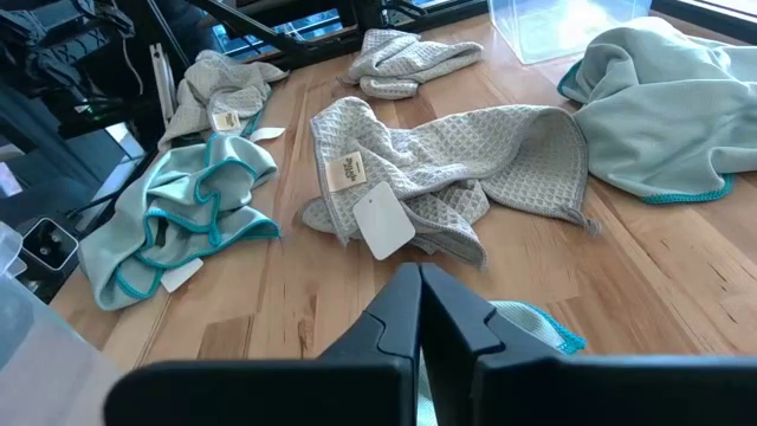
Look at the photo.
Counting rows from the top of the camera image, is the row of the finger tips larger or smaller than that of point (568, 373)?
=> The row number is smaller for the finger tips.
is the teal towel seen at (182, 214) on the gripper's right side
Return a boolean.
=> false
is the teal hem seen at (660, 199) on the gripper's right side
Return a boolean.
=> true
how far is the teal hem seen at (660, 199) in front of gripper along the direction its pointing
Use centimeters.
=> Around 15.2 cm forward.
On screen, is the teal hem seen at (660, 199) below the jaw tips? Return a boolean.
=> False.
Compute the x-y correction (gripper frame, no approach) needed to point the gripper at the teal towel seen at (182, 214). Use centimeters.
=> It's 20.0 cm left and 6.9 cm down.
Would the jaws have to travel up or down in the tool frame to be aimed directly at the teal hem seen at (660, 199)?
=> You'd move down.
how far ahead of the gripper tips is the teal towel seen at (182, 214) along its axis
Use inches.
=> Looks like 9.2 in.
